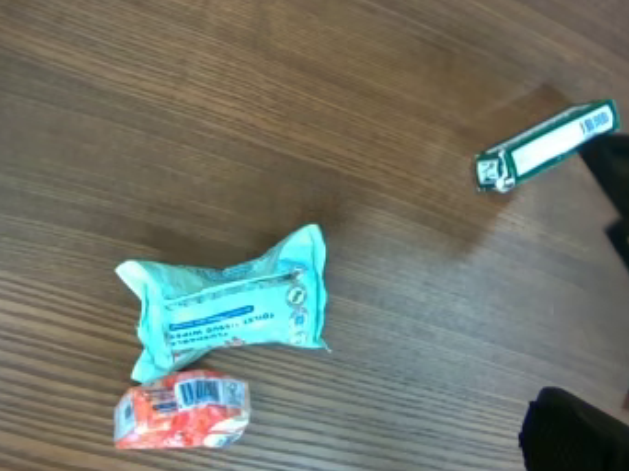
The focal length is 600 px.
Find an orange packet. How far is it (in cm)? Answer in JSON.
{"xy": [186, 411], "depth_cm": 33.0}
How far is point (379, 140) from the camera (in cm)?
39.6
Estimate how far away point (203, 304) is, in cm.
32.8
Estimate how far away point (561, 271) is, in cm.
45.1
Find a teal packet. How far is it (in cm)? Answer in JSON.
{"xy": [252, 302], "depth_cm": 33.6}
